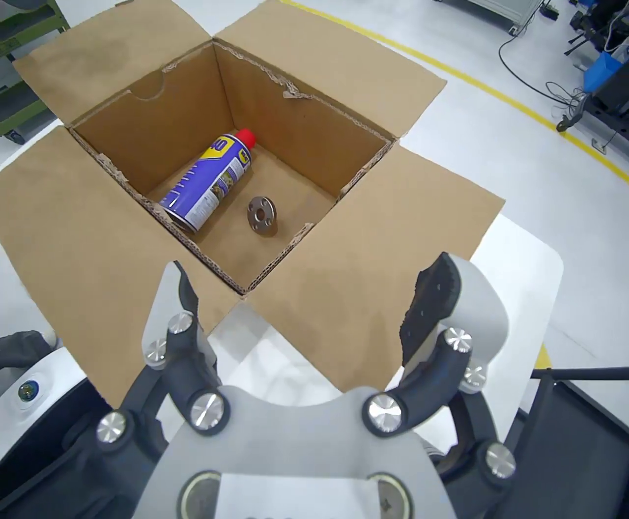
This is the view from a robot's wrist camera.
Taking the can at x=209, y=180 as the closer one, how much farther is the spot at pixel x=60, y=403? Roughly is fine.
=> about 5 in
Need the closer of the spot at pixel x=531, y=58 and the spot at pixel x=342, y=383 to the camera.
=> the spot at pixel x=342, y=383
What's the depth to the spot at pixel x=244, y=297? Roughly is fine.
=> about 8 in
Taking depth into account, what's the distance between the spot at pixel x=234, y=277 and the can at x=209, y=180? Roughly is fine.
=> about 6 in
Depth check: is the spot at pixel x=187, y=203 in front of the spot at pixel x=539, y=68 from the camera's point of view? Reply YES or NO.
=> YES
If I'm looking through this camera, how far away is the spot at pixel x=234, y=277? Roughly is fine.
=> about 14 in
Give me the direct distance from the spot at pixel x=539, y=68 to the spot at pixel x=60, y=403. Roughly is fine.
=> about 146 in
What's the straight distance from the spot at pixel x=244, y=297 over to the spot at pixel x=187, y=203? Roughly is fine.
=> about 8 in
